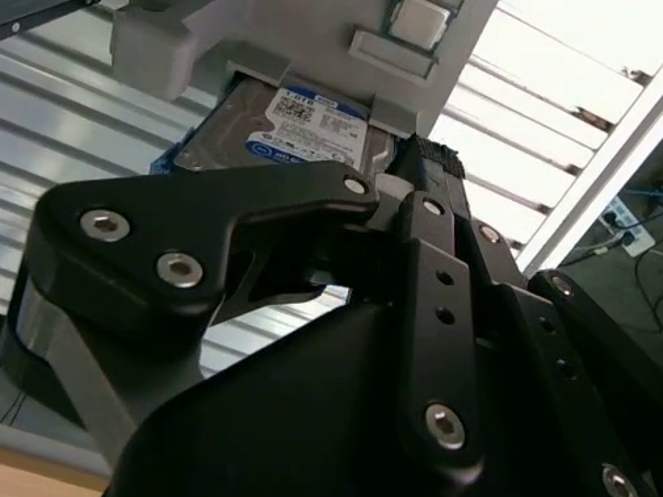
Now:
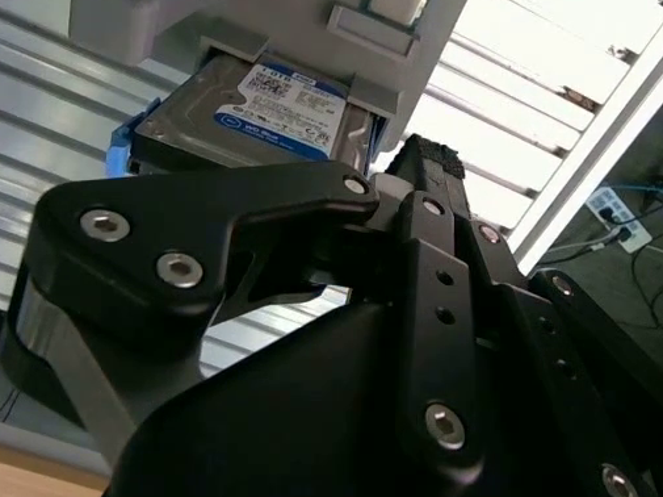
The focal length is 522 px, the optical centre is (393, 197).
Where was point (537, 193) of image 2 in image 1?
[550, 210]
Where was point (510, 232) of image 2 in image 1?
[522, 246]
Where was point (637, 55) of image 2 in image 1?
[650, 77]
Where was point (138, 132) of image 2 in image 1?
[176, 163]
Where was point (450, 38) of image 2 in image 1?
[469, 61]
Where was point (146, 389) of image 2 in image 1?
on the gripper
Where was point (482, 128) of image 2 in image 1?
[498, 146]
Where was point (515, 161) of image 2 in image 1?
[529, 178]
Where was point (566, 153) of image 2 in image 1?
[579, 170]
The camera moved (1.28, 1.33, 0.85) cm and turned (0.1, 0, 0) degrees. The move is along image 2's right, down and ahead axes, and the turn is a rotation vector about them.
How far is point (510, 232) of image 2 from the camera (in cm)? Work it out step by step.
In image 1: (522, 246)
Lens distortion: small
Without the rotation = (522, 246) rotated by (-0.1, 0, 0) degrees = (522, 247)
Shift in y = 247 - 232 = 15 px
Pixels from centre = 247 - 197 = 50 px
Depth = (focal length * move down - pixels from centre * move ahead) / shift = (522 * 1.33 - 50 * 0.85) / 15 = (694.26 - 42.5) / 15 = 651.76 / 15 = 43.5 cm
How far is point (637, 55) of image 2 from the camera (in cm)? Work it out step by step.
In image 1: (650, 77)
Lens distortion: small
Without the rotation = (650, 77) rotated by (-0.1, 0, 0) degrees = (650, 78)
Shift in y = 78 - 55 = 23 px
Pixels from centre = 78 - 197 = -119 px
Depth = (focal length * move down - pixels from centre * move ahead) / shift = (522 * 1.33 - (-119) * 0.85) / 23 = (694.26 - (-101.15)) / 23 = 795.41 / 23 = 34.6 cm
